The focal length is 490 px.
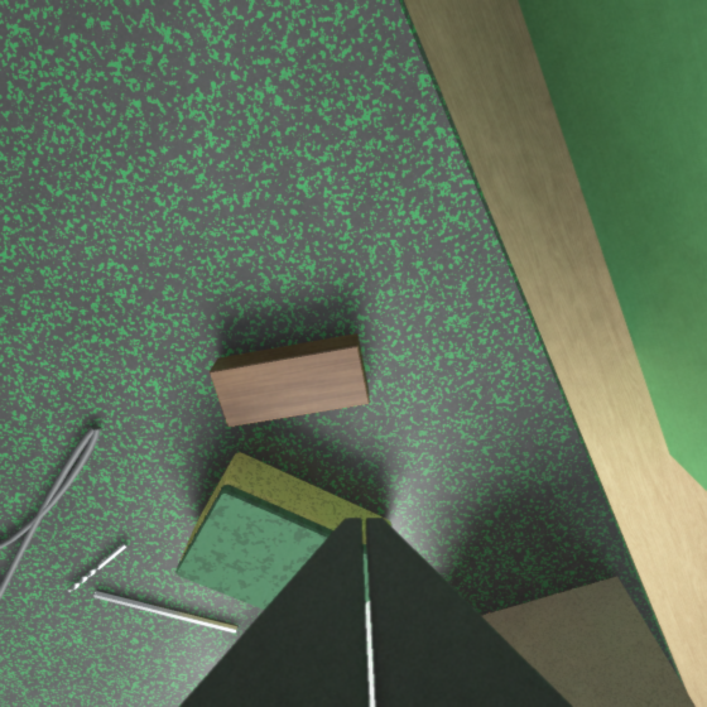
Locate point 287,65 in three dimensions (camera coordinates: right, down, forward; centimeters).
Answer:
(-2.4, -10.3, 17.4)

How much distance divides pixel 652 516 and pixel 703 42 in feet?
4.306

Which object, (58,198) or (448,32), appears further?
(448,32)

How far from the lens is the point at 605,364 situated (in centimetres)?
124.2

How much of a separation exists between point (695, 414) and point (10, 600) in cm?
121.7

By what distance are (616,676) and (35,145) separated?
0.338m

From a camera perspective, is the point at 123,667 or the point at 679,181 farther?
the point at 679,181

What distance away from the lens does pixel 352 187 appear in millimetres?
190

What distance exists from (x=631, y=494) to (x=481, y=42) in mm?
1242

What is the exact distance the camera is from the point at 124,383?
224mm

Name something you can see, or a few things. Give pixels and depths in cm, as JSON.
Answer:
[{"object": "block", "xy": [291, 380], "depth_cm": 20.6}, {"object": "sponge", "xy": [261, 532], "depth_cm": 21.9}]

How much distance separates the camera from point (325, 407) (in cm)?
21.1

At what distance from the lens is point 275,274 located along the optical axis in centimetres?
20.4

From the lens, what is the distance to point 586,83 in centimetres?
83.9

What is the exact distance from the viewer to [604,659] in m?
0.236

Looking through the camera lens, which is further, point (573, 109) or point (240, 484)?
point (573, 109)

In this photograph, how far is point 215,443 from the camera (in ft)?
0.778

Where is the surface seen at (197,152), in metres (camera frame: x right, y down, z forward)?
(-0.059, -0.077, 0.185)
